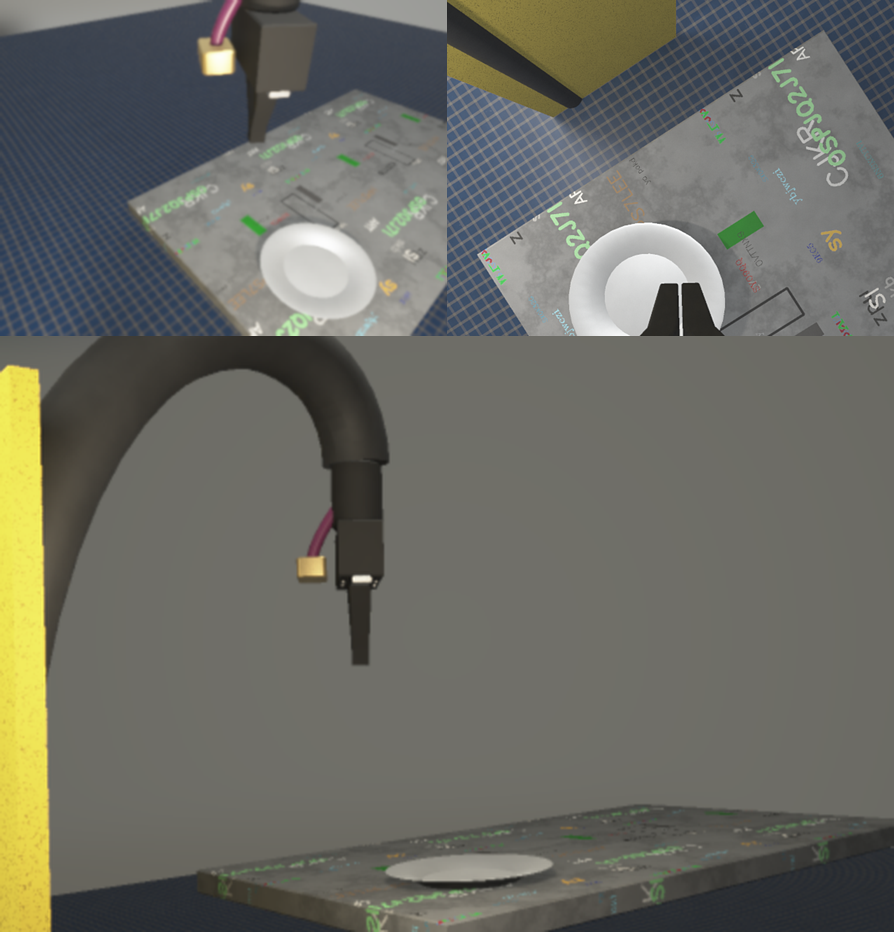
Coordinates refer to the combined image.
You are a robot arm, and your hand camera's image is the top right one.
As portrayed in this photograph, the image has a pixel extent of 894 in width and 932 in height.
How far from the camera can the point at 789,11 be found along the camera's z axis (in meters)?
1.001

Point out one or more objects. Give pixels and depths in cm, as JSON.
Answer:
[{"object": "plate", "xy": [635, 278], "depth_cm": 34.3}]

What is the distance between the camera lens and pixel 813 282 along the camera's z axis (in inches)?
13.49

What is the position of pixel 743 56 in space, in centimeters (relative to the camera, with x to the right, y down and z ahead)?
(26.5, -40.1, 100.6)

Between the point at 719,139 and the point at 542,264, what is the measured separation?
0.270 metres

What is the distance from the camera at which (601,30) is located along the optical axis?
0.710 meters

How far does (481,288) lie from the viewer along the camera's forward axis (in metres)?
1.031

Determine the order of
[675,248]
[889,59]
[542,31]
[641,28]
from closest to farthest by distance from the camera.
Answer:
[675,248] < [542,31] < [641,28] < [889,59]

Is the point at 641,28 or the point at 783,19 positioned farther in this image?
the point at 783,19

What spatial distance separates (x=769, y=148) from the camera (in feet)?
1.124

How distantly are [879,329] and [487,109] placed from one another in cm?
123.0

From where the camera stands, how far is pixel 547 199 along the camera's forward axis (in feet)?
3.359

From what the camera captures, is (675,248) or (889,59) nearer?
(675,248)

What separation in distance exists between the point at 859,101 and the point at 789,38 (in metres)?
0.792

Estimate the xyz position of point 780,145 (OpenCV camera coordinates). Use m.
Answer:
(0.136, -0.027, 0.342)

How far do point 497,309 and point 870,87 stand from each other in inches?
62.50

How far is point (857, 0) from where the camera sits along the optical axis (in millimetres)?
996

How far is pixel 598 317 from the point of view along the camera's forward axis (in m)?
0.340
